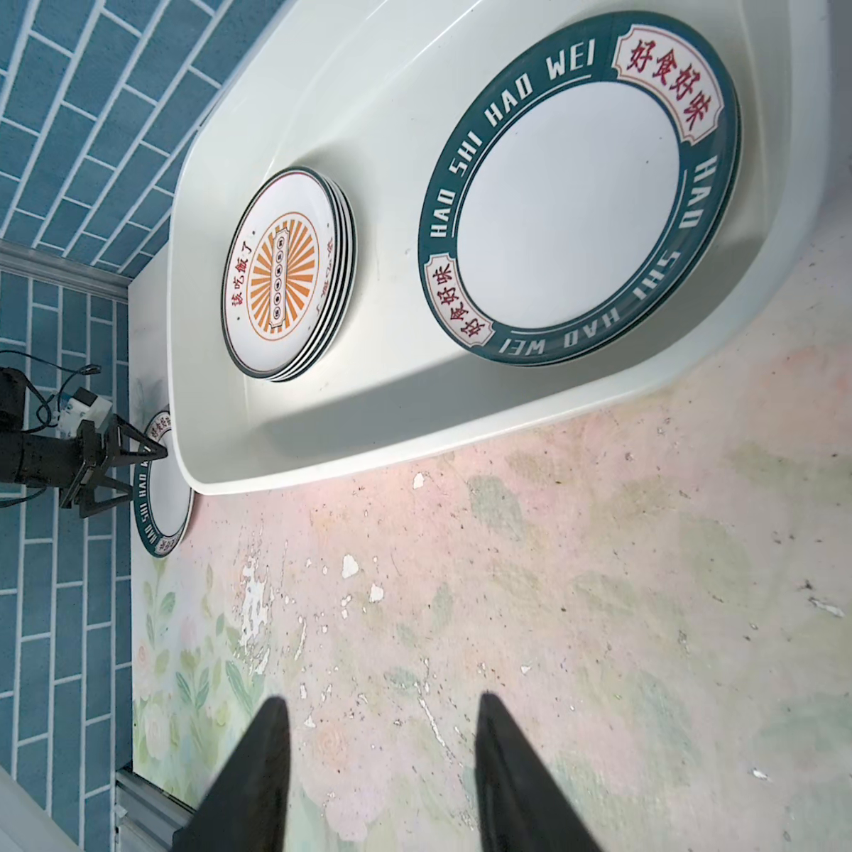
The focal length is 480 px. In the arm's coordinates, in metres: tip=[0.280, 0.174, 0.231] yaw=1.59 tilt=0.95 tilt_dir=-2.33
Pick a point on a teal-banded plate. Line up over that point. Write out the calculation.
Teal-banded plate: at (576, 197)
Spot straight below the gripper: (666, 595)
Error right in the picture ≈ -0.023 m
Error up in the picture ≈ 0.210 m
Picture right, in the arm's axes = (cos(yaw), sin(yaw)) = (cos(1.59), sin(1.59)) = (-0.019, 1.000)
Picture up, in the arm's axes = (-sin(yaw), cos(yaw)) = (-1.000, -0.019)
Move = error right × picture right + error up × picture up = -0.023 × (-0.019, 1.000) + 0.210 × (-1.000, -0.019) = (-0.210, -0.027) m
New position = tip + move = (0.280, 0.174) + (-0.210, -0.027) = (0.070, 0.147) m
Distance to move = √((-0.210)² + (-0.027)²) = 0.212 m
Lined up already (within 0.02 m)? 0.212 ≥ 0.02, so no
